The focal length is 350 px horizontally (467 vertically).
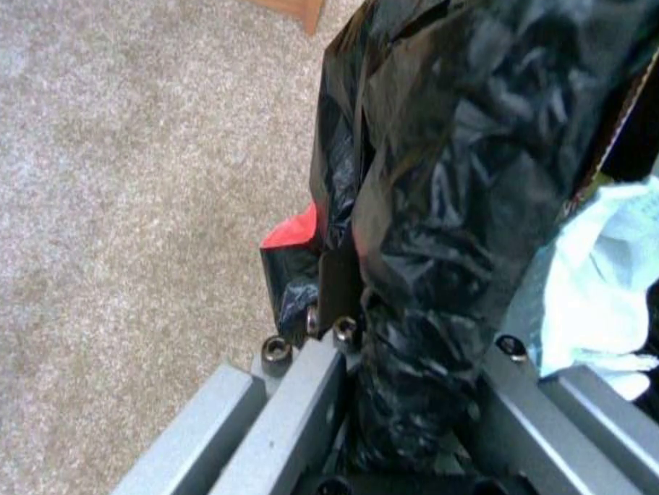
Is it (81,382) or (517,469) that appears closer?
(517,469)

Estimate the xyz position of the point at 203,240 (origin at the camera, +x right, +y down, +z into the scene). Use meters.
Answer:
(-0.126, -0.005, 0.358)

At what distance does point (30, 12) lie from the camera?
409 mm

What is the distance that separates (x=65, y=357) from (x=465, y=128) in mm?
365

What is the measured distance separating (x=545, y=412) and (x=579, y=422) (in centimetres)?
1.1

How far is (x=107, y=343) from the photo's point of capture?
1.037 ft

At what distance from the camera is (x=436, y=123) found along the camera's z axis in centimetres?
6.1

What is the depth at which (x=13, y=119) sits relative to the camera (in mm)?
367

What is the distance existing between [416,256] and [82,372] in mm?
341

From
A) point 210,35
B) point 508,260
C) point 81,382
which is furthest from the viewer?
point 210,35

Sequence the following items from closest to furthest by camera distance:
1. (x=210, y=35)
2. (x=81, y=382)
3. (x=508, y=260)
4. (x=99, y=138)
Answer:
(x=508, y=260), (x=81, y=382), (x=99, y=138), (x=210, y=35)

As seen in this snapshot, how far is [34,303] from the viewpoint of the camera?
316mm

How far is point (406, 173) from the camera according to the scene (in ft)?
0.217

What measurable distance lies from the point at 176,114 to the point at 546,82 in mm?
412

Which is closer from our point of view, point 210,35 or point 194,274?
point 194,274

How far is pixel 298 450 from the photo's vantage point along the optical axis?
7.0 cm

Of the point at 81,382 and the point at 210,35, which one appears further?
the point at 210,35

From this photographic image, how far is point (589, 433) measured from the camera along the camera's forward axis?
7.6cm

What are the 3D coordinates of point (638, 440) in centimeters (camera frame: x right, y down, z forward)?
(6.2, 2.9, 6.9)

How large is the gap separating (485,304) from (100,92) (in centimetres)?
45.2

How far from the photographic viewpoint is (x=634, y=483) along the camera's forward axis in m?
0.067

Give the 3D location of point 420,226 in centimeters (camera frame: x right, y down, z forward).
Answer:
(1.7, -0.3, 6.4)

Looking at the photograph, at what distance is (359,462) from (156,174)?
0.356 m
